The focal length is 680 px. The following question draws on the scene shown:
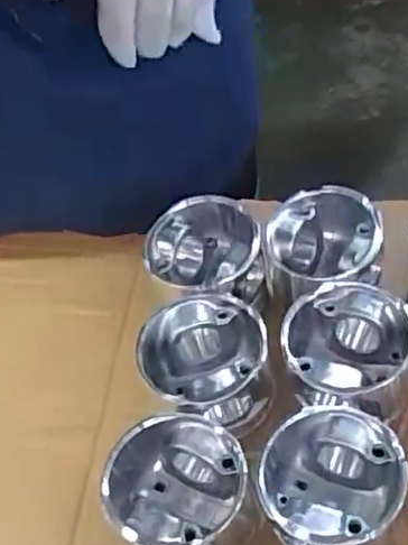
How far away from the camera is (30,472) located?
54.6 centimetres

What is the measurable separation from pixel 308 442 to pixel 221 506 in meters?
0.079

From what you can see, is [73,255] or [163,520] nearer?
[163,520]

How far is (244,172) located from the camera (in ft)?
2.223

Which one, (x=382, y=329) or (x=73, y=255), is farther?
(x=73, y=255)

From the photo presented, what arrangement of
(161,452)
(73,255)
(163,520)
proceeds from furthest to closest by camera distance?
(73,255) > (161,452) > (163,520)

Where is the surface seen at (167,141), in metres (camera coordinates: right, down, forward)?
(-0.032, -0.121, 0.667)

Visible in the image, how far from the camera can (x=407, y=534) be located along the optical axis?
1.484 ft

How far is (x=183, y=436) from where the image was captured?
0.458 m

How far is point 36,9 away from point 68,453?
1.088 ft

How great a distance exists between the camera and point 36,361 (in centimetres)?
61.9

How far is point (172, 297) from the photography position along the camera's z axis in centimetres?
63.1

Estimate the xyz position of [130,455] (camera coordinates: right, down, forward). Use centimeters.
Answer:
(-4.9, 12.7, 46.2)

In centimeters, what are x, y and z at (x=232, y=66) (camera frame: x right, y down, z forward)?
(2.9, -18.9, 65.3)

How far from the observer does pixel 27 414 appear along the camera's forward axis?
1.906 feet

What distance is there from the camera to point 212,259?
1.946ft

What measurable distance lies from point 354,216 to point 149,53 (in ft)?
0.659

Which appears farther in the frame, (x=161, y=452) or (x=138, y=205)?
(x=138, y=205)

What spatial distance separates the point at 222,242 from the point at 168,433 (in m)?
0.195

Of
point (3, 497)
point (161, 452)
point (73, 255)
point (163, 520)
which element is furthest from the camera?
point (73, 255)

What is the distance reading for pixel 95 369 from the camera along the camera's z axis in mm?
601

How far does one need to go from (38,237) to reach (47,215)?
0.024 metres

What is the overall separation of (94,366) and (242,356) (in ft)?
0.484
